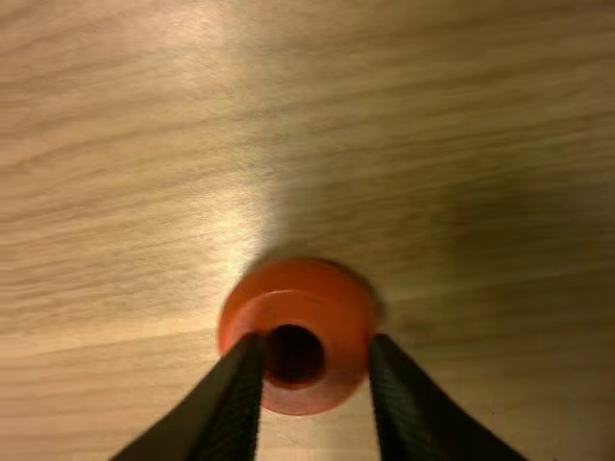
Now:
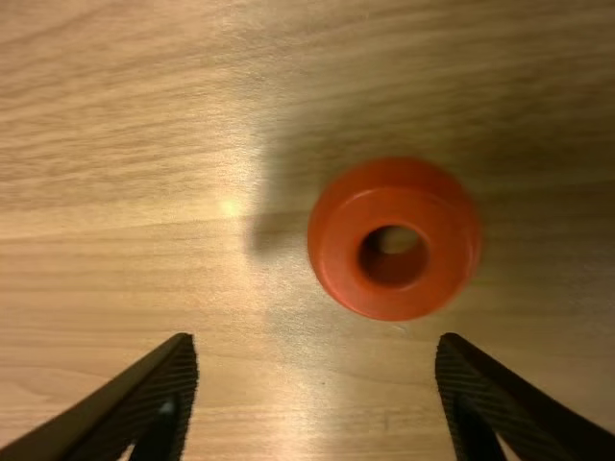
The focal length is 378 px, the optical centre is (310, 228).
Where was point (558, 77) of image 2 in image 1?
[371, 215]
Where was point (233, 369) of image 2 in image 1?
out of view
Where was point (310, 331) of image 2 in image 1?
hidden
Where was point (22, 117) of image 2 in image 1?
out of view
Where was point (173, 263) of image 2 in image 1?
[68, 387]
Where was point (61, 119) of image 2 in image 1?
out of view
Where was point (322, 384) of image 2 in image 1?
out of view
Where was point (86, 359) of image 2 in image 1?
out of view
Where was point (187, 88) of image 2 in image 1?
[67, 235]
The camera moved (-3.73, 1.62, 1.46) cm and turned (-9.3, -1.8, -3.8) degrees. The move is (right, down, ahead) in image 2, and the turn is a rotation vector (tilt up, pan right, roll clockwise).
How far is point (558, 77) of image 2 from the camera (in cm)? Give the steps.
In image 1: (371, 215)
Lens distortion: small
With the camera's turn undone = (371, 215) rotated by (9.3, 1.8, 3.8) degrees = (387, 157)
Disparity in x = 387 − 558 = -171 px
Pixels from centre = 387 − 310 = 77 px
Depth = (focal length × move right − pixels from centre × move ahead) ÷ disparity = (378 × (-3.73) − 77 × 1.46) ÷ (-171) = (-1409.94 − 112.42) ÷ (-171) = -1522.36 ÷ (-171) = 8.9 cm
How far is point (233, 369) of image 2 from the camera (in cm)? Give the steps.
In image 1: out of view, so can't triangulate
Estimated depth ≈ 14.1 cm
